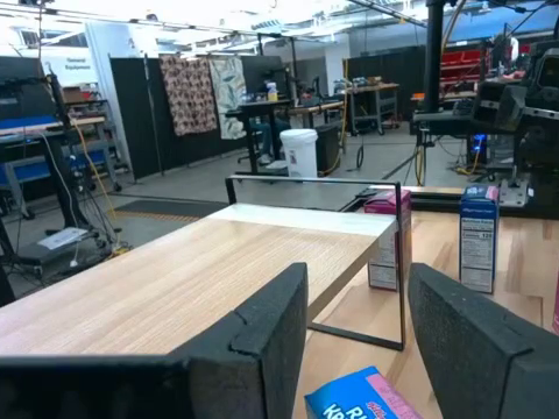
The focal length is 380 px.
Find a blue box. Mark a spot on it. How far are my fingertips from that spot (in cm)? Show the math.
Where the fingertips would meet: pixel (359, 279), depth ≈ 11.0 cm
Blue box: pixel (480, 207), depth ≈ 44.5 cm
Ahead = object depth − fingertip depth = 44.5 − 11.0 = 33.5 cm
Right of the fingertips ≈ 17.4 cm
Down from the fingertips ≈ -2.5 cm
Total distance = √(ahead² + right² + down²) = √(33.5² + 17.4² + (-2.5)²) = 37.8 cm
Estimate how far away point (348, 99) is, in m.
5.403
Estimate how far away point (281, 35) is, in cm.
512.5
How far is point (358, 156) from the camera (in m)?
5.002
